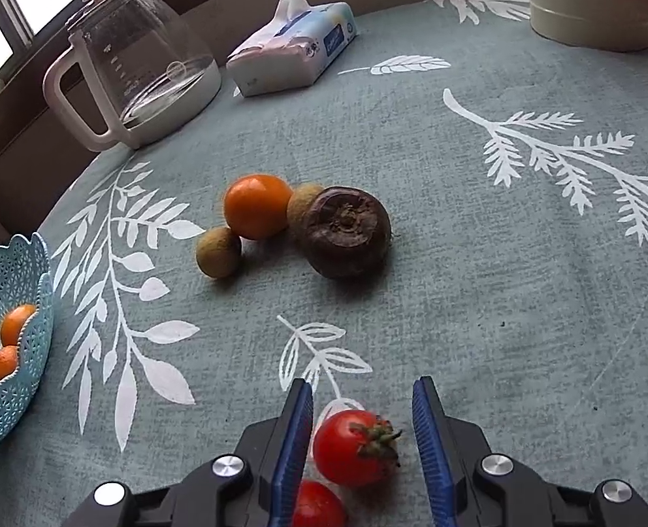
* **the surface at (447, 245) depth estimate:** 17.7 centimeters
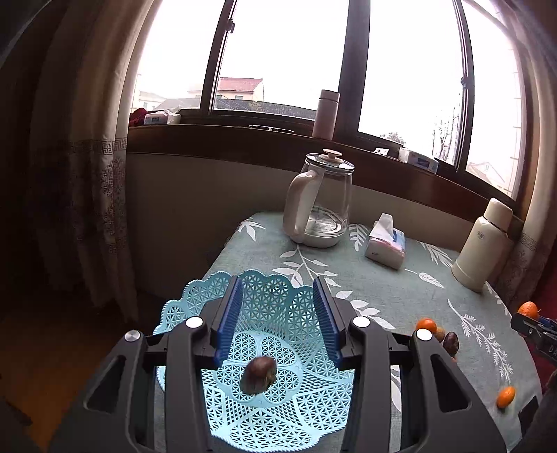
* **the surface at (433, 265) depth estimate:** 47.5 centimeters
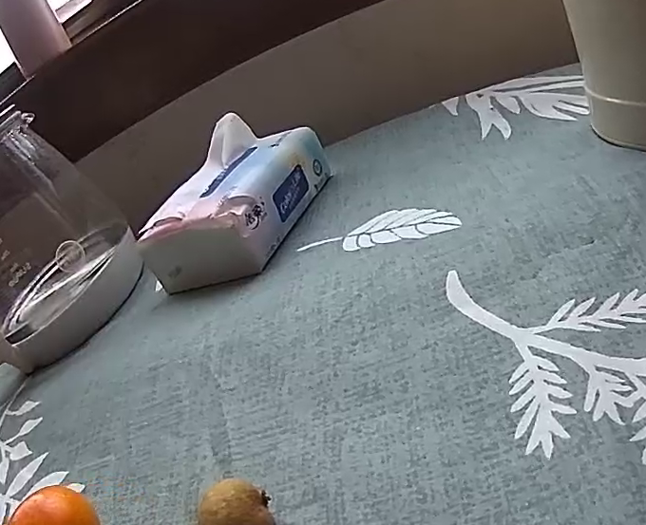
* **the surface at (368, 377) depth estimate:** 22.4 centimeters
